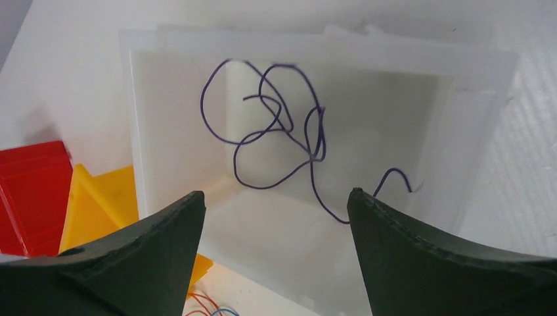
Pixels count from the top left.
<question>L/R offset to the yellow bin at (111, 199) from the tips? In cm, please.</question>
<answer>Left 12.7 cm.</answer>
<question>How far does the TCP still need to travel forward to reach the level of the white bin at (410, 92)? In cm, please.</question>
<answer>5.1 cm.</answer>
<question>How far away along the pointing direction is the yellow bin at (111, 199) from the gripper fingertips? In cm, please.</question>
<answer>3.3 cm.</answer>
<question>How far left or right of the fingertips is the white bin at (410, 92)? In cm, please.</question>
<answer>Right 7.6 cm.</answer>
